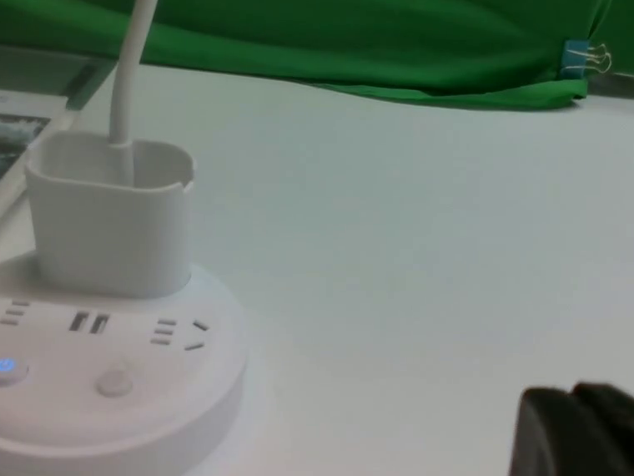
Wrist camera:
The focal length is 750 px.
The point at x=444, y=152 is at a depth of 557 mm.
Measured in 3D, the distance from the point at x=195, y=144 to the point at x=183, y=12 is 161 mm.
Relative to the point at x=195, y=144, the point at x=533, y=116 is further back by 111 mm.
The image puts the point at x=609, y=378 at a depth of 368 mm.
The estimated depth of the point at x=225, y=383 from the camera is 300 mm.
The point at x=592, y=341 appears at a camera distance of 391 mm.
